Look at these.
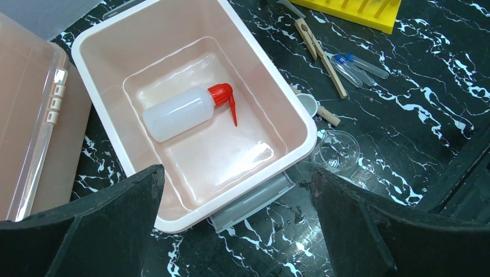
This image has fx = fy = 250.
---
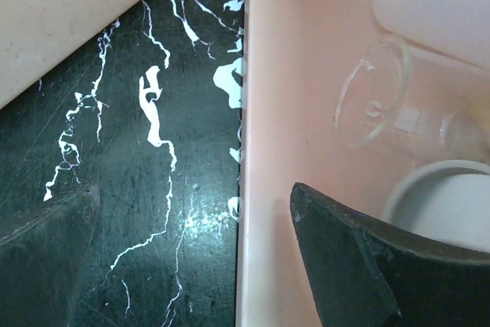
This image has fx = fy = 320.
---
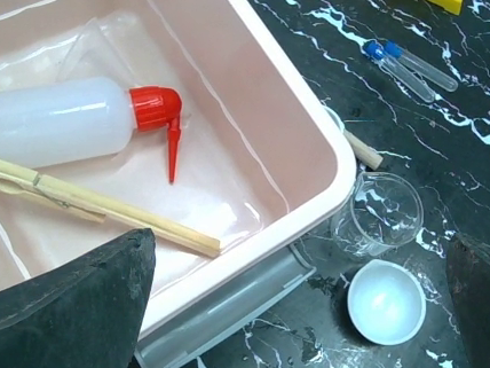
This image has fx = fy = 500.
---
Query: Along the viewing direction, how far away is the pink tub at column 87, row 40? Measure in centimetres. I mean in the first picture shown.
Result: 32.7 centimeters
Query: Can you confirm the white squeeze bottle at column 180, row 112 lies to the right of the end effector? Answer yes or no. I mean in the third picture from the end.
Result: no
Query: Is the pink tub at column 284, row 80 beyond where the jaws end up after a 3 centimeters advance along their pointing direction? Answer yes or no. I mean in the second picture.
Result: yes
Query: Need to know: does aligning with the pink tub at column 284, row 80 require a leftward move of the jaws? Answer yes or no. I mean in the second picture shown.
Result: no
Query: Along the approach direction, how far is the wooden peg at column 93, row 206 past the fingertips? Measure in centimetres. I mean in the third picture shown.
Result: 12.8 centimeters
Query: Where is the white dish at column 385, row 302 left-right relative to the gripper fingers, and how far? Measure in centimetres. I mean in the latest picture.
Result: right 6.6 centimeters
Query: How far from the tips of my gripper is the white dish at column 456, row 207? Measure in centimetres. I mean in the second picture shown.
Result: 13.3 centimeters
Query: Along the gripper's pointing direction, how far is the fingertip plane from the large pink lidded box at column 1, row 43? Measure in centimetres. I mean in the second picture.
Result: 4.0 centimeters
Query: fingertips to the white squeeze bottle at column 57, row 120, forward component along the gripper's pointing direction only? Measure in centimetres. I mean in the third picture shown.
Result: 17.5 centimeters
